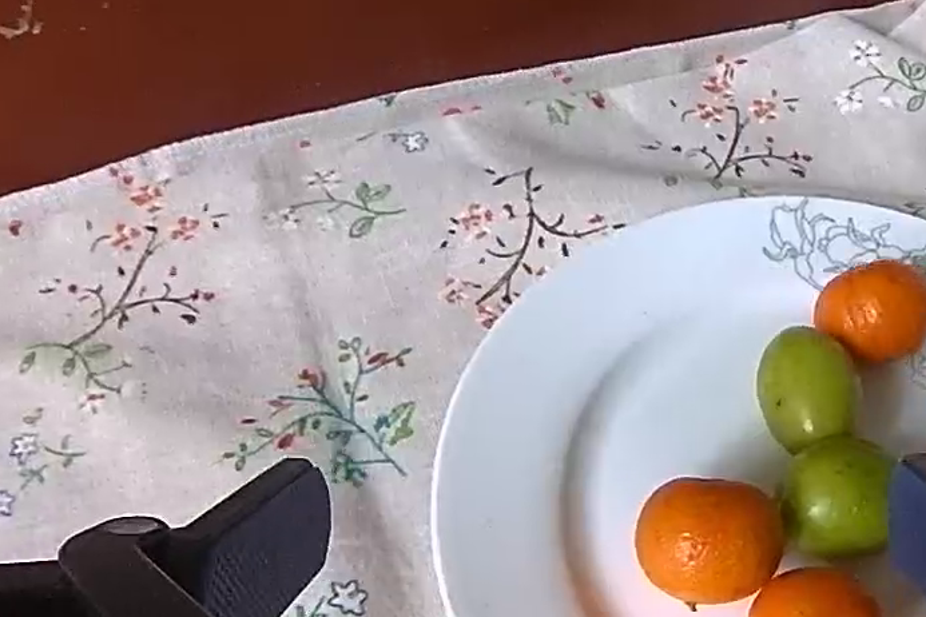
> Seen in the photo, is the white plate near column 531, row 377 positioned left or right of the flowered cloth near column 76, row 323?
right
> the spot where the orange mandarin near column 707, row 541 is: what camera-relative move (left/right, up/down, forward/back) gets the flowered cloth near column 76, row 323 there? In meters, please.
right by 0.177 metres, then down by 0.038 metres, then back by 0.060 metres
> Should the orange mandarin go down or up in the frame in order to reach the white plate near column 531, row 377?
up
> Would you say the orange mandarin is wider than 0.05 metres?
no
